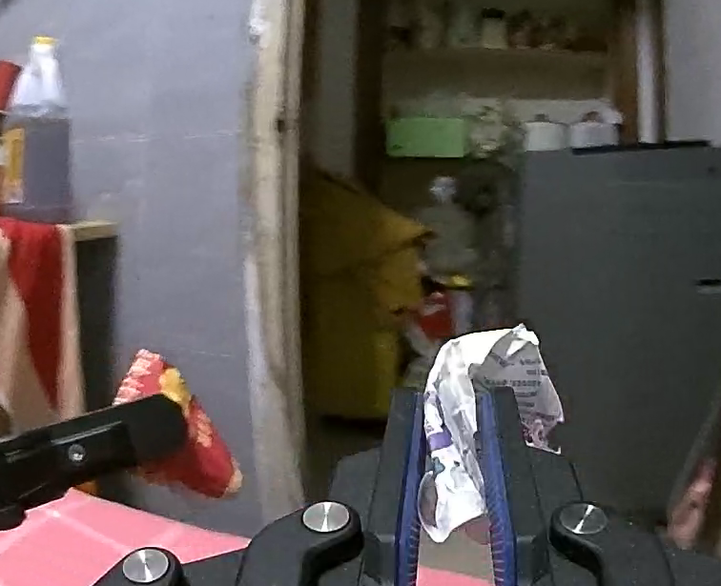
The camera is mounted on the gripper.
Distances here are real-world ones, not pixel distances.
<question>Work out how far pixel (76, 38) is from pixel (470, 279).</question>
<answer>about 128.7 centimeters</answer>
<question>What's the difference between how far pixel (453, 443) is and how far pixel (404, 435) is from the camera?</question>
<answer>about 2.1 centimeters</answer>
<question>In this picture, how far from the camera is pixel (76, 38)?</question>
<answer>about 76.8 centimeters</answer>
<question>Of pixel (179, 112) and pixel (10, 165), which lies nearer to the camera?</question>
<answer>pixel (10, 165)</answer>
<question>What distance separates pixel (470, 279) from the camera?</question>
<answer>about 173.4 centimeters</answer>
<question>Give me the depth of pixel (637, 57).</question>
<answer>about 166.0 centimeters</answer>
